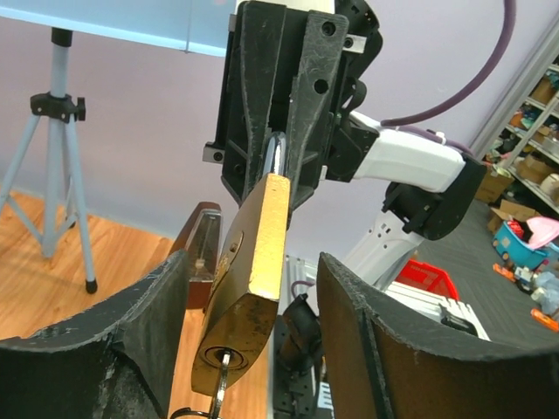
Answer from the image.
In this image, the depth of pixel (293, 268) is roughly 92.8 centimetres.
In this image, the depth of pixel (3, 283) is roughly 59.5 centimetres.
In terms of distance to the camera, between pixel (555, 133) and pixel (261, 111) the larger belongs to pixel (555, 133).
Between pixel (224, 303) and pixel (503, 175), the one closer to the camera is pixel (224, 303).
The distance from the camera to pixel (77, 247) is 72.0 centimetres.
